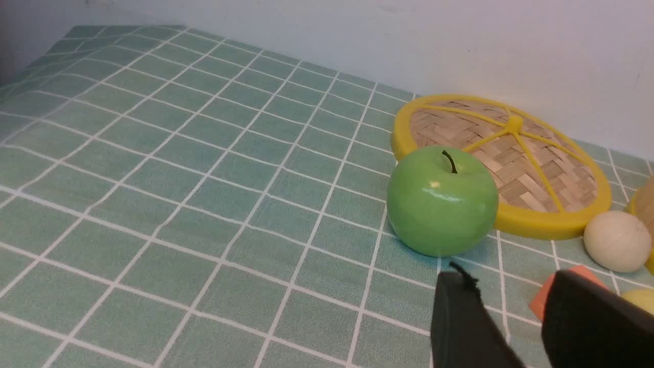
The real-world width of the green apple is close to 3 inches.
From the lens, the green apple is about 12 inches away.
